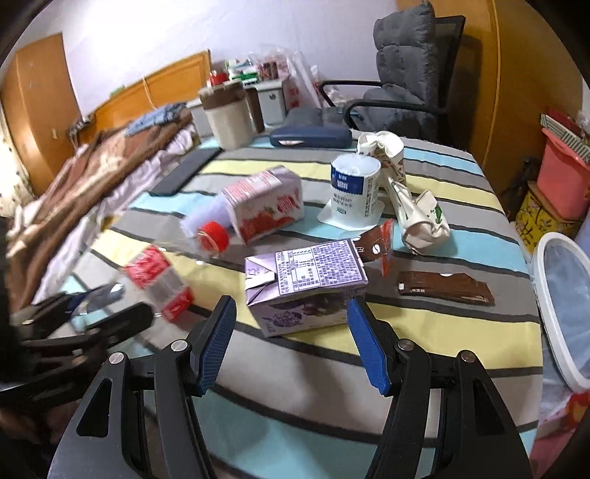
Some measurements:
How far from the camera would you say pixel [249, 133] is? 40.5 cm
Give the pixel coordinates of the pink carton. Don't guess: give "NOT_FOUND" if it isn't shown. [266, 203]
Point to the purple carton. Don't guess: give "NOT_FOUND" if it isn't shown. [306, 284]
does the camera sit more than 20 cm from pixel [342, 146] yes
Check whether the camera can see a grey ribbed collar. no
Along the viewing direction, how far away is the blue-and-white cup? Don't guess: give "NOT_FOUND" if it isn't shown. 19.3 cm
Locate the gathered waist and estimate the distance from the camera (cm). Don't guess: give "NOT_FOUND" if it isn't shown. NOT_FOUND
